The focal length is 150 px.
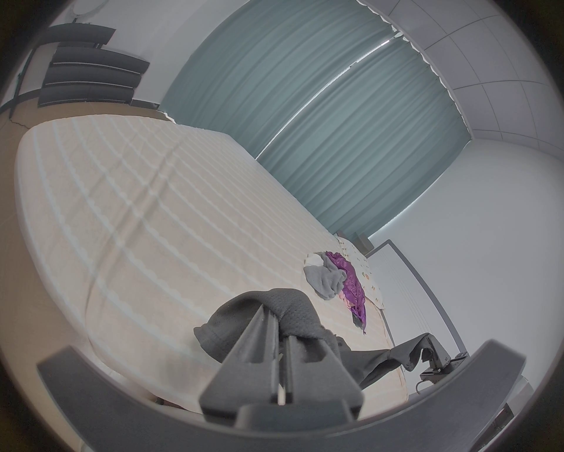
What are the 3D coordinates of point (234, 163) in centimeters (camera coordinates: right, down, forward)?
(-29.1, -38.4, 88.1)

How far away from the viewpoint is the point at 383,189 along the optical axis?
1572 mm

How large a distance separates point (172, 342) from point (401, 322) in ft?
4.469

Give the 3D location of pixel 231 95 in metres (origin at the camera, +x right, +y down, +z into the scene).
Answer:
(-0.552, -1.441, 1.316)

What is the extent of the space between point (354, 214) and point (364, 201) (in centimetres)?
20.1

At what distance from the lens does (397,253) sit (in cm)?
129.0

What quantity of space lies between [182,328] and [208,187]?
18.05 inches

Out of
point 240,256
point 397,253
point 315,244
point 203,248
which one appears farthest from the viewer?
point 397,253

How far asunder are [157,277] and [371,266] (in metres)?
1.735

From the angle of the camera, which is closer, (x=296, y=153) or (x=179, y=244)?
(x=179, y=244)

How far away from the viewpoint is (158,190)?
1.095 feet

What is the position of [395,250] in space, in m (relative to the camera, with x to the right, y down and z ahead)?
(1.170, 0.254, 1.325)

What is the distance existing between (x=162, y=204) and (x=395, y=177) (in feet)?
6.820

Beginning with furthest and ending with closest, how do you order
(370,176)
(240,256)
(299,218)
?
1. (370,176)
2. (299,218)
3. (240,256)

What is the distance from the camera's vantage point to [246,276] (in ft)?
1.298

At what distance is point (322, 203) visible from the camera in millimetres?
1741

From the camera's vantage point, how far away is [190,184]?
0.452 metres

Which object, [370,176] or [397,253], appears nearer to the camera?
[397,253]

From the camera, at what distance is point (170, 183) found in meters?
0.384

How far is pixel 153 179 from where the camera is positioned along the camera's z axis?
336mm

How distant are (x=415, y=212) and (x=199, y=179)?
2086 mm

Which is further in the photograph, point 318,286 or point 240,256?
point 318,286

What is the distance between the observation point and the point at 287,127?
142.5 centimetres
